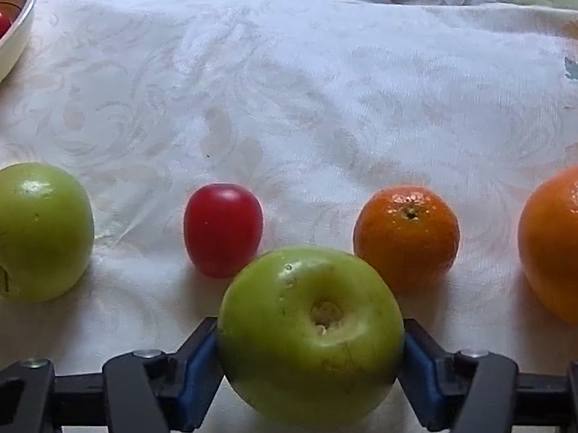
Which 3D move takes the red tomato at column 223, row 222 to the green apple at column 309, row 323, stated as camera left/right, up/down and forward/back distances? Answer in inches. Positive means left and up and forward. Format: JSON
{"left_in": -1.1, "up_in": -0.8, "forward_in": -2.6}
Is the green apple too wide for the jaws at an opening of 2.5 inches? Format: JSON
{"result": false}
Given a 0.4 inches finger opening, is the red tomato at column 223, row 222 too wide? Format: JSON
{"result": true}
